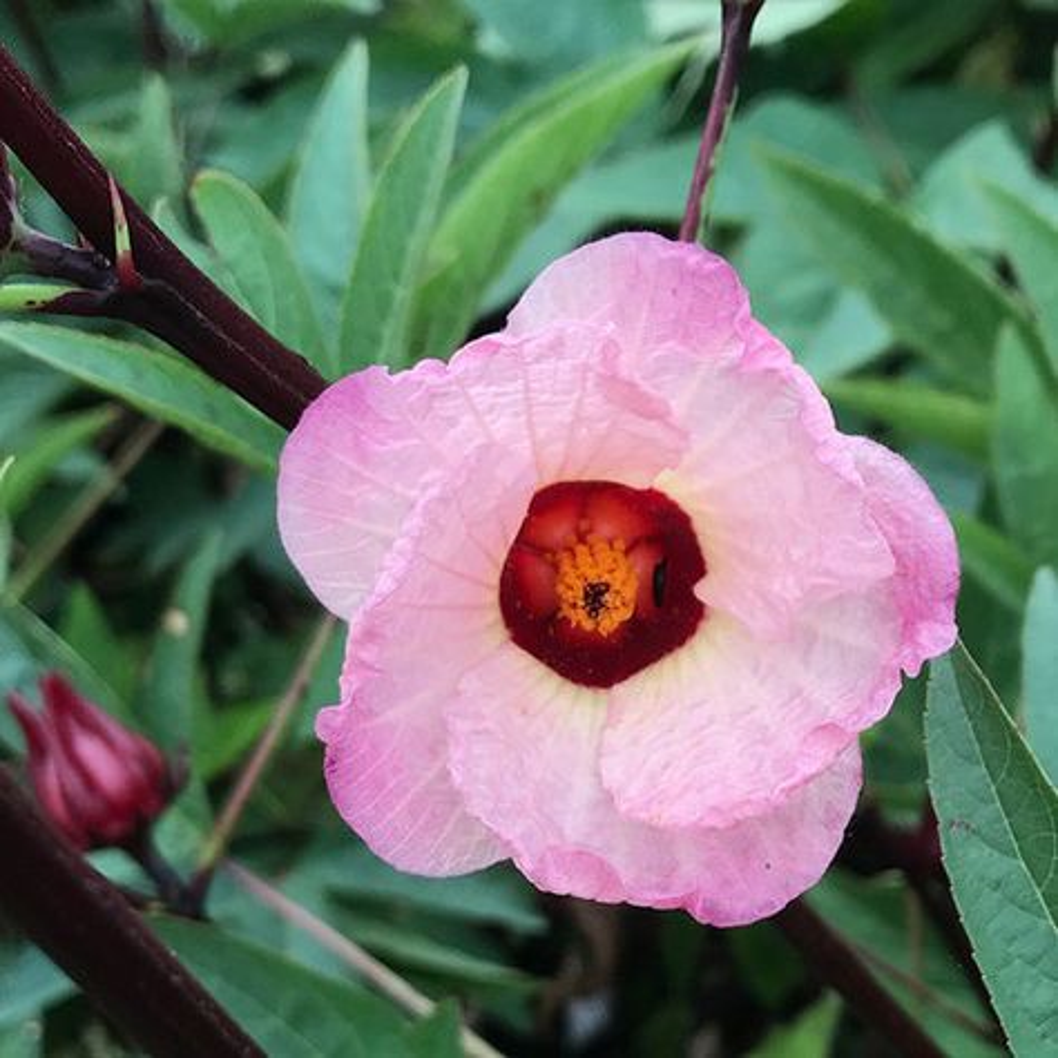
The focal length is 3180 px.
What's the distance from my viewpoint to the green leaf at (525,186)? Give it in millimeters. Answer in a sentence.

Looking through the camera, the green leaf at (525,186) is about 529 mm away.

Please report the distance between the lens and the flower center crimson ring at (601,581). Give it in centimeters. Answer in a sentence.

Relative to the camera, the flower center crimson ring at (601,581) sits at a depth of 45 cm.

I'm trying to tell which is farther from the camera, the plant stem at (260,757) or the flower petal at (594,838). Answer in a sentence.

Of the plant stem at (260,757) and the flower petal at (594,838), the one with the larger depth is the plant stem.

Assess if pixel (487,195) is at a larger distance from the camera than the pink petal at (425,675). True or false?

true

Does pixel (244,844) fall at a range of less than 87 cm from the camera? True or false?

true

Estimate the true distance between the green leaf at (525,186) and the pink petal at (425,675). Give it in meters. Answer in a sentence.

From the green leaf at (525,186) to the pink petal at (425,675) it is 0.14 m.

